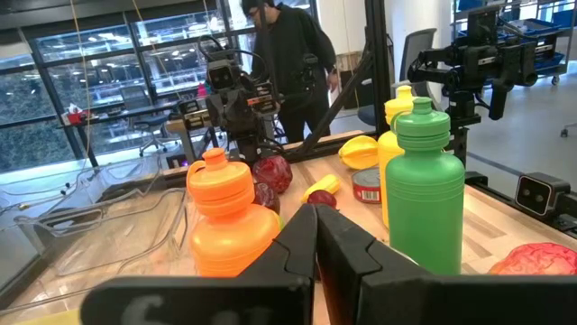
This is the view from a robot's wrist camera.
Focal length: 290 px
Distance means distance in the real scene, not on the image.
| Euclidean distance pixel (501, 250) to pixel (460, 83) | 56.8 cm. |
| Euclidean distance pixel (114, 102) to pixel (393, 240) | 485.0 cm. |
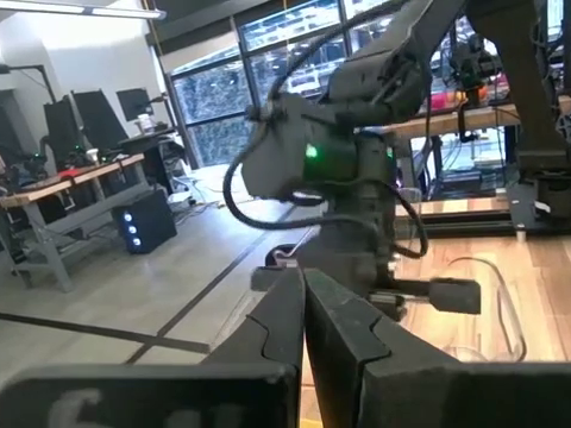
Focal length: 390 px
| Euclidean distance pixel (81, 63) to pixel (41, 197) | 230.2 cm. |
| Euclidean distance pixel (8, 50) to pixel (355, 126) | 519.5 cm. |
